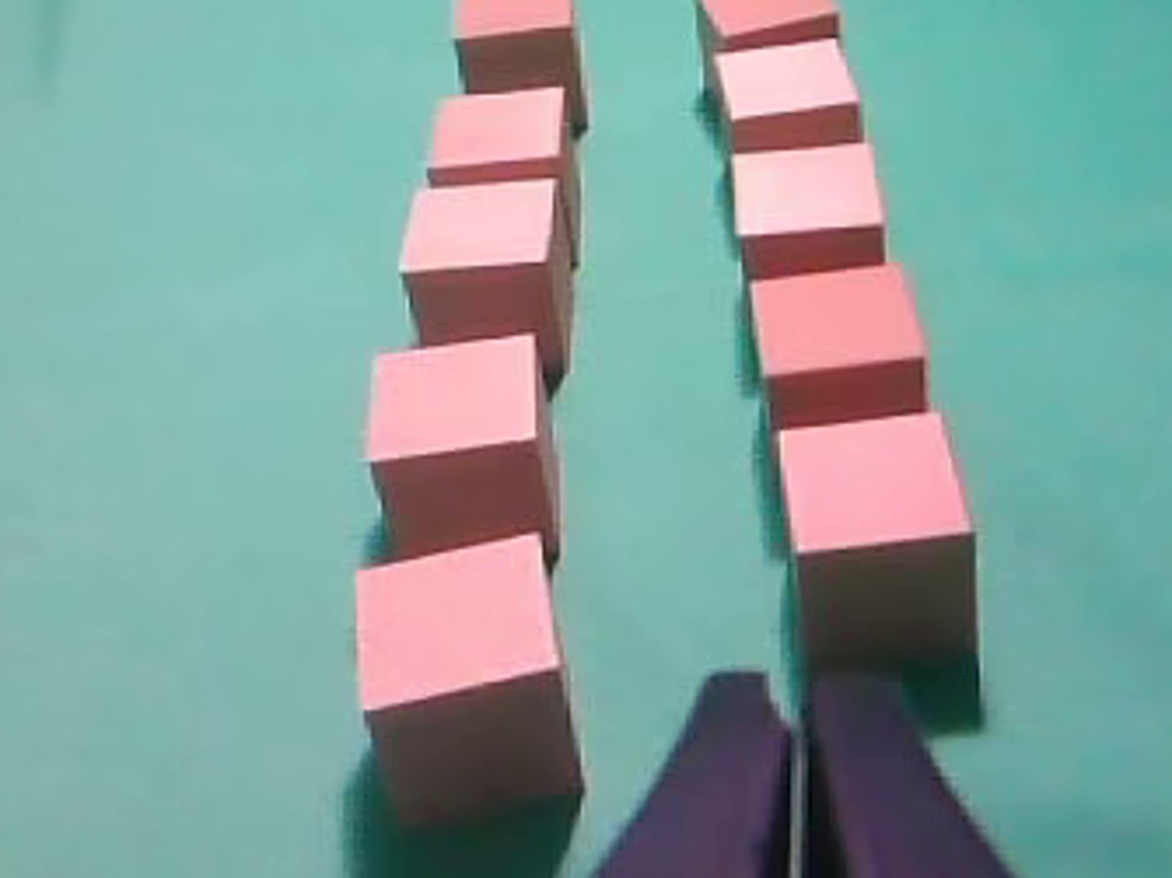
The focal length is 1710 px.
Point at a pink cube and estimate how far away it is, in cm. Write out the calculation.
Location: (460, 662)
Edge pixels: (438, 555), (486, 813)
Apparent size = sqrt((486 - 438)^2 + (813 - 555)^2) = 262 px
Real size: about 4.0 cm
Distance from the camera = focal length * real size / apparent size = 1710 * 4.0 / 262 = 26.1 cm
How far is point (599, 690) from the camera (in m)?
0.280
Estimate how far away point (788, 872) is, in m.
0.105
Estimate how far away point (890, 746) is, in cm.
10.3
